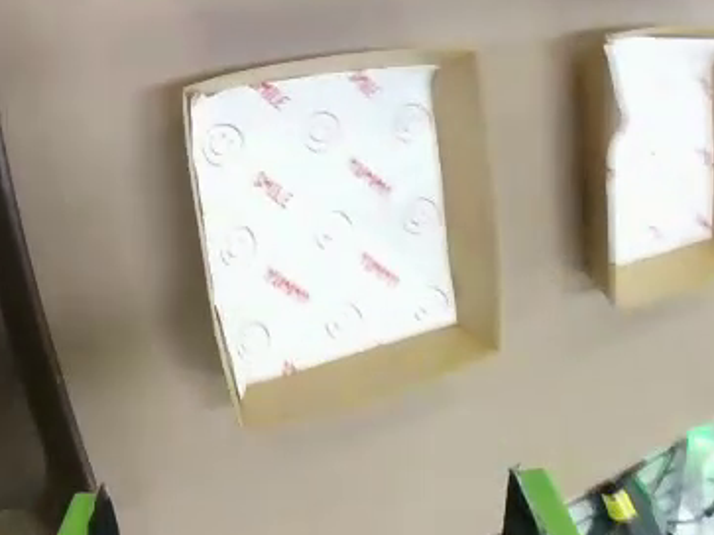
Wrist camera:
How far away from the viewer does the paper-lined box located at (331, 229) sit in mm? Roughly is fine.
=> Depth: 320 mm.
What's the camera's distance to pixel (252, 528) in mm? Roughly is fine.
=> It's 337 mm away.
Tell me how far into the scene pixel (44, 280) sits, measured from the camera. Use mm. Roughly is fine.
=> I'd say 270 mm.
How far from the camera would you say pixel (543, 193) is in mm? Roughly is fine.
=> 369 mm from the camera.
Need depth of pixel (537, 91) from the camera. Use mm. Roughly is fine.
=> Somewhere near 354 mm.
